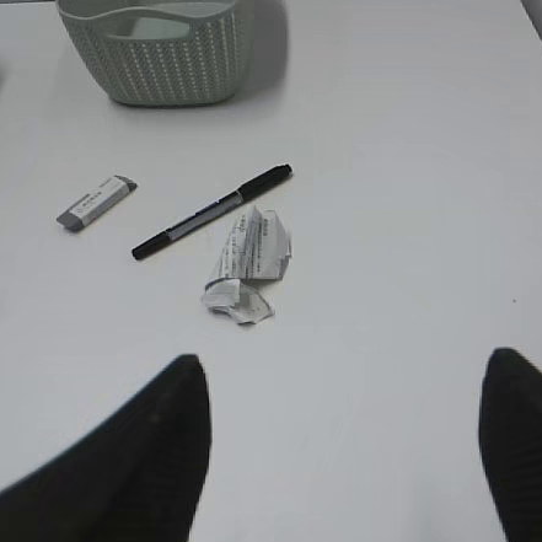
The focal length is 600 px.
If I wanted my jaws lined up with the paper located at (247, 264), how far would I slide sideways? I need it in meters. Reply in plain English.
Lining my fingers up with the paper located at (247, 264) takes a sideways move of 0.062 m left.
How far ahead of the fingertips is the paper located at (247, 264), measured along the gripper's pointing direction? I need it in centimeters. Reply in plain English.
In the gripper's forward direction, the gap from the tips to the paper located at (247, 264) measures 26.5 cm.
